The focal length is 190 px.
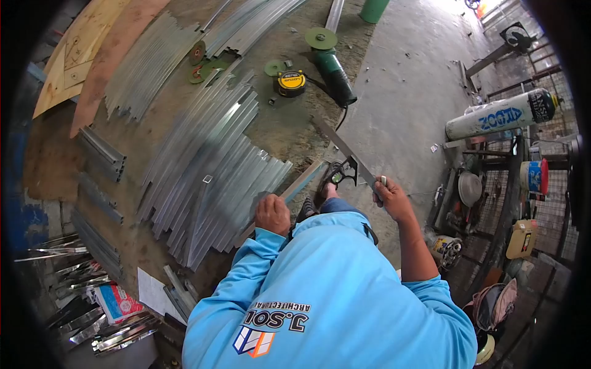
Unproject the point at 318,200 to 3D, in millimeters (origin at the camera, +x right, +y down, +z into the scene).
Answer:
(155, 118, 1252)

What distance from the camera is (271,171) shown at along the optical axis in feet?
1.770

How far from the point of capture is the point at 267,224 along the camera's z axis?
1.476 ft

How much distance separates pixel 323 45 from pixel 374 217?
1.233m

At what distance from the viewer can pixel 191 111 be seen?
20.41 inches

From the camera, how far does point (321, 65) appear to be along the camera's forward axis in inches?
20.76

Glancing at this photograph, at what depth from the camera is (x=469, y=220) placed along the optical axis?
1.070 m

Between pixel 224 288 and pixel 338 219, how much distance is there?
371mm

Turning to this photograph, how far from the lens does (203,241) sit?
530 millimetres

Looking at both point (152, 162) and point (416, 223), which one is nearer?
point (416, 223)

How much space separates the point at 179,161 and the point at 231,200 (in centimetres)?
21.3

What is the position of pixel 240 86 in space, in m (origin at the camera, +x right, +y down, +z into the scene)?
(-0.172, -0.303, 0.525)

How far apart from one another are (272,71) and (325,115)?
23.6 centimetres

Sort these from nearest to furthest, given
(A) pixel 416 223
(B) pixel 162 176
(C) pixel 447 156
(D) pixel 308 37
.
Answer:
1. (A) pixel 416 223
2. (D) pixel 308 37
3. (B) pixel 162 176
4. (C) pixel 447 156

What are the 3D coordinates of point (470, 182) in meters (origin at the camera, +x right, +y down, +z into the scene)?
(1.349, -0.003, 0.992)

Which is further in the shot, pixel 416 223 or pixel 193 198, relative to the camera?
pixel 193 198

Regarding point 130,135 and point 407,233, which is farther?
point 130,135

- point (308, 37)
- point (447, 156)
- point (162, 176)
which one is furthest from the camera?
point (447, 156)

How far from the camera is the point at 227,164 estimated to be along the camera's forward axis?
1.738 ft

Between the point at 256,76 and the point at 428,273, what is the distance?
759 mm

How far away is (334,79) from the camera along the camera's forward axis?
1.702ft

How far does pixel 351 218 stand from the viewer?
58.1 cm

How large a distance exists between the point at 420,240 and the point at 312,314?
0.322 metres
